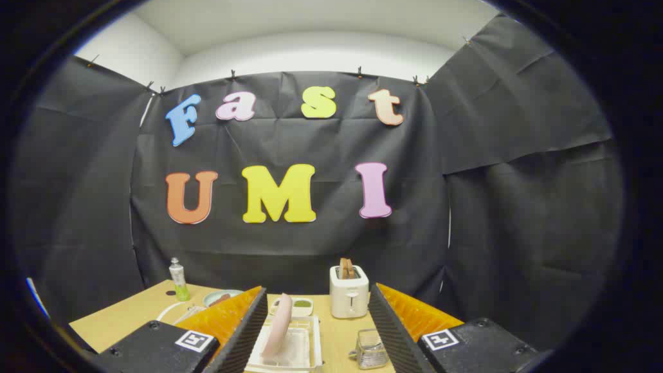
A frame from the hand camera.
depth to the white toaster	57 centimeters
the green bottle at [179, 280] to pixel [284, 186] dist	68 centimeters
